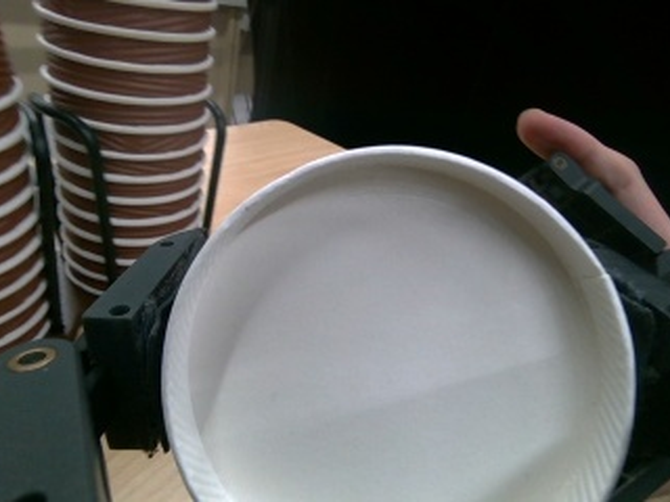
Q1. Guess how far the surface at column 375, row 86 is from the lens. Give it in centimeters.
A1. It's roughly 137.9 cm from the lens.

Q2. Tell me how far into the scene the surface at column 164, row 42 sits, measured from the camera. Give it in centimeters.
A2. Depth: 22.1 cm.

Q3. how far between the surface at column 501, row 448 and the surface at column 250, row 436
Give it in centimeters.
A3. It comes to 4.4 cm.

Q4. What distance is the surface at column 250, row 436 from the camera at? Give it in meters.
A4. Maybe 0.080 m.

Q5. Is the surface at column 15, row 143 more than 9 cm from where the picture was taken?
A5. yep

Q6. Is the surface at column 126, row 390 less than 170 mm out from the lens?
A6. yep

